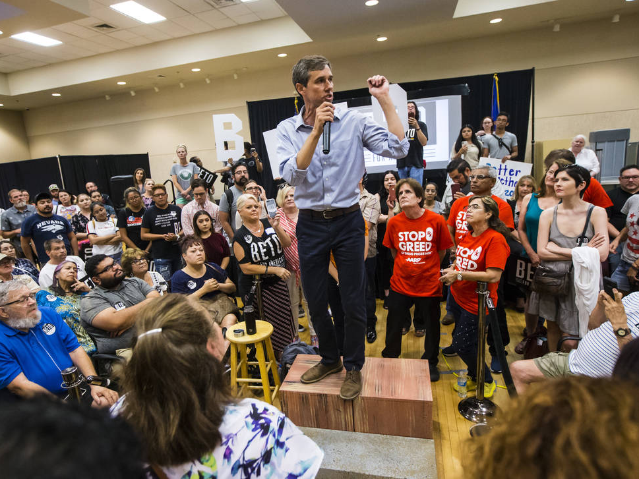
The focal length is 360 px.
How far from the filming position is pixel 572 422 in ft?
1.38

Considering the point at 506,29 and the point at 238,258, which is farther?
the point at 506,29

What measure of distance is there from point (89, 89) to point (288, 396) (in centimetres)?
1014

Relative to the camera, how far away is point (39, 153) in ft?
37.8

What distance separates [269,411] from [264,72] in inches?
360

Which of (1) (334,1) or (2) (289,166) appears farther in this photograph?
(1) (334,1)

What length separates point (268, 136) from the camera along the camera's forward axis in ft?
16.6

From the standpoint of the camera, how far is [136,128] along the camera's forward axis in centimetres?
1027

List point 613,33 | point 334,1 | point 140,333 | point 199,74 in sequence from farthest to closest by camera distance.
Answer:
point 199,74 > point 613,33 > point 334,1 > point 140,333

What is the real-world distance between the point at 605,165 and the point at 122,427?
8.04 meters

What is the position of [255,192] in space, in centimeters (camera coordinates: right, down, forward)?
(-73, -53, 415)

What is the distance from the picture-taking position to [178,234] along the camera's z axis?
435cm

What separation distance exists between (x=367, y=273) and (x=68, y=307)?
102 inches

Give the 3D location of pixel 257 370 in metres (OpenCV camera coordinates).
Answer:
(-0.49, 1.05, 2.89)

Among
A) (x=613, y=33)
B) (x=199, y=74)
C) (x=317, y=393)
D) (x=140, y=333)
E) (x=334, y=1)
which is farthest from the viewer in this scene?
(x=199, y=74)

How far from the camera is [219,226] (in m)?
4.75

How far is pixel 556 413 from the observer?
44cm

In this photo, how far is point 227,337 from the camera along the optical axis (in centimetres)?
241

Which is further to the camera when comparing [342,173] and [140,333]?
[342,173]

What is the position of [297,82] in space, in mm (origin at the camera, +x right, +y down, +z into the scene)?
(-102, -737, 1702)

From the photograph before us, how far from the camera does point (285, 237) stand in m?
3.07

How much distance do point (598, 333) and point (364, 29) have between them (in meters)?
6.17

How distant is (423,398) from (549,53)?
804 cm
